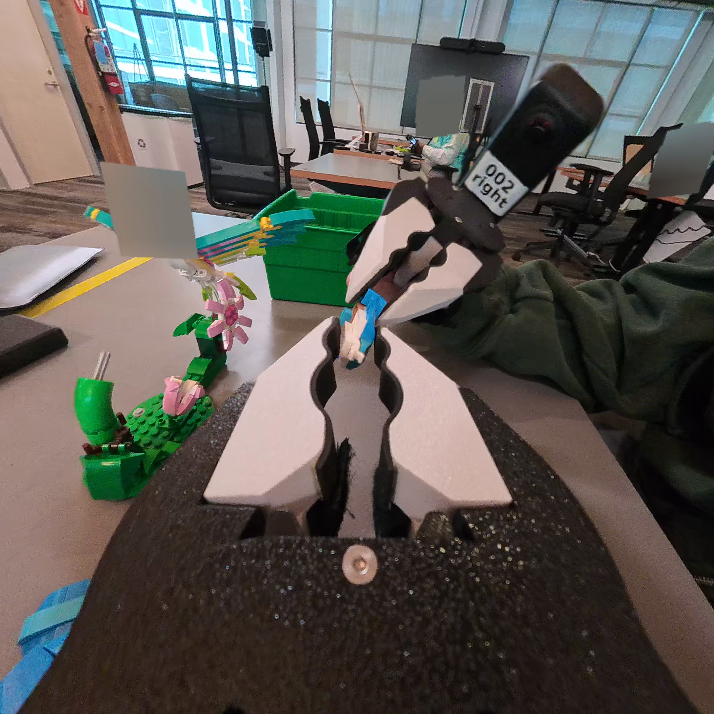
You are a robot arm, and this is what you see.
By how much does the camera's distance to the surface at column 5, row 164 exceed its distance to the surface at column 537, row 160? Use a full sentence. In this image, the surface at column 5, row 164 is behind the surface at column 537, row 160 by roughly 2.805 m.
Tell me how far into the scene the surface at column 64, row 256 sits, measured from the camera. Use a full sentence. The camera sees the surface at column 64, row 256 at a depth of 0.419 m.
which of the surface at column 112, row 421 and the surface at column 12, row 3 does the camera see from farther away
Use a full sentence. Depth comparison of the surface at column 112, row 421 and the surface at column 12, row 3: the farther is the surface at column 12, row 3.
